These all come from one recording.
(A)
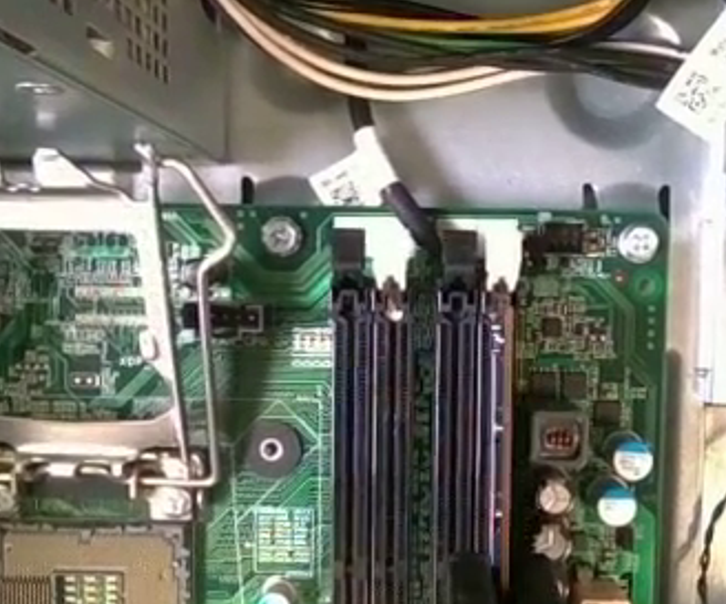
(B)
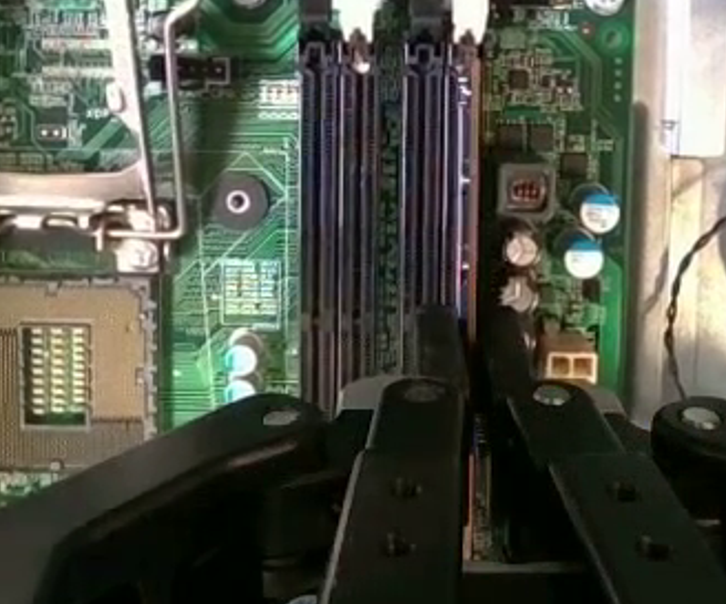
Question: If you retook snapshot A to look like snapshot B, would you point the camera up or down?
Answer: down

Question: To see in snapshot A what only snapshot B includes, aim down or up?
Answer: down

